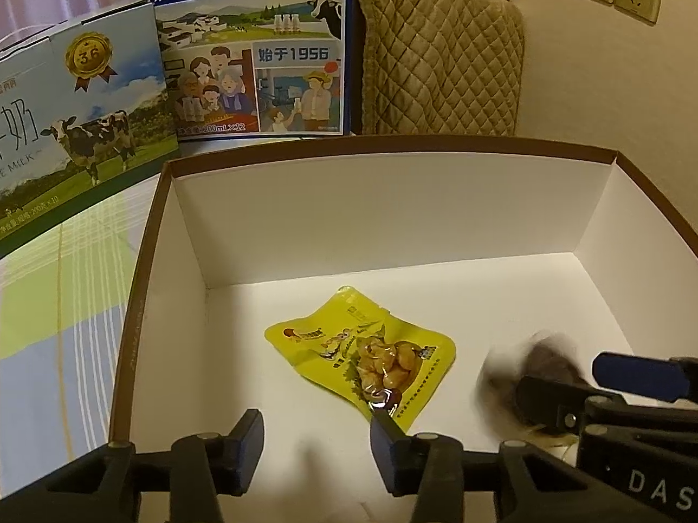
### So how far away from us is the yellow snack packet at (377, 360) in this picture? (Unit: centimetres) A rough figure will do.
25

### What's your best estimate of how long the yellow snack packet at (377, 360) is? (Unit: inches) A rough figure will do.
4

